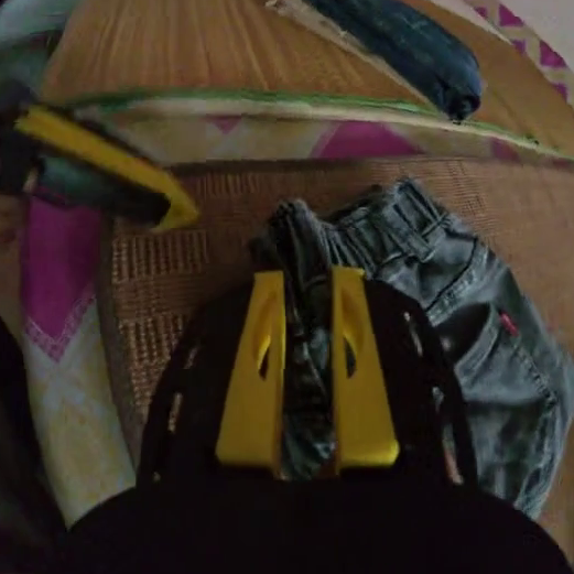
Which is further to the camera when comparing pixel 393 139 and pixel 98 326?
pixel 393 139

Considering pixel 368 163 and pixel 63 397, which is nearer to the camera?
pixel 63 397

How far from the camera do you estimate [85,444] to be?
233 millimetres

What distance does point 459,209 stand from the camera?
0.461m

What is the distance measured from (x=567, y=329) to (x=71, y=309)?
786mm

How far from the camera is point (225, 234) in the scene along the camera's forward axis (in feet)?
1.055

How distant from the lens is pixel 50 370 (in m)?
0.242

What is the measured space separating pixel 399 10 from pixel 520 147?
0.485 meters

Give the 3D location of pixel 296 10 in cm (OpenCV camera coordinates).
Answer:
(1.1, -59.1, 50.7)

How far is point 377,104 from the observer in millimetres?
478

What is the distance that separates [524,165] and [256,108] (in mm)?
690

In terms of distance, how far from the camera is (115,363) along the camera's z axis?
26.1 centimetres

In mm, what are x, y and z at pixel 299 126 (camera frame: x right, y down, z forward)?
(15, -229, 409)

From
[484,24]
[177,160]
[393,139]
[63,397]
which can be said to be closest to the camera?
[63,397]

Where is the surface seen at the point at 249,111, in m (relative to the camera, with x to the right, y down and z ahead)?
(-0.055, -0.241, 0.390)

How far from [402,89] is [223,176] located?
0.446 meters

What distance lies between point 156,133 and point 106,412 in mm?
317

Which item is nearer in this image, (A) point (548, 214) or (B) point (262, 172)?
(B) point (262, 172)

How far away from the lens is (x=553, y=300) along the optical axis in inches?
18.41

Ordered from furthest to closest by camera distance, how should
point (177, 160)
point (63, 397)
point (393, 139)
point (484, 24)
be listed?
point (484, 24), point (393, 139), point (177, 160), point (63, 397)

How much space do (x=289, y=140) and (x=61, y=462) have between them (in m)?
0.450

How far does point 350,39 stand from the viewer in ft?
1.704

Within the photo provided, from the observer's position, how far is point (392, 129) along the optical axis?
47.9 centimetres
